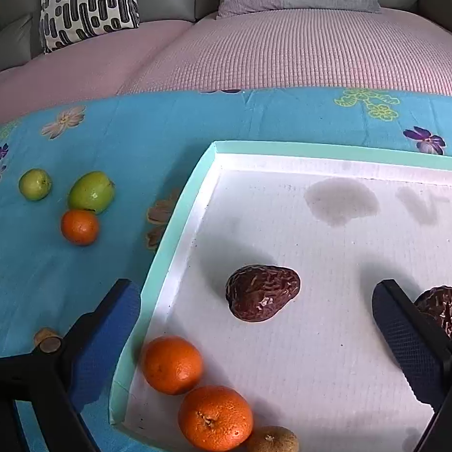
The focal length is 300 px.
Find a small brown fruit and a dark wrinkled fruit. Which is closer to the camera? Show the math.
Small brown fruit: at (273, 445), depth ~ 11.1 cm
Dark wrinkled fruit: at (263, 293), depth ~ 16.2 cm
Compare the depths: 11.1 < 16.2
Answer: small brown fruit
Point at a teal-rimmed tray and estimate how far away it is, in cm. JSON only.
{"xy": [353, 152], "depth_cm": 23.7}
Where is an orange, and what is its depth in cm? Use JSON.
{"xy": [79, 226], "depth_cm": 22.3}
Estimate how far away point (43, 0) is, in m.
0.669
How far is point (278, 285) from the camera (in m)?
0.168
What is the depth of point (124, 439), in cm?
13.0
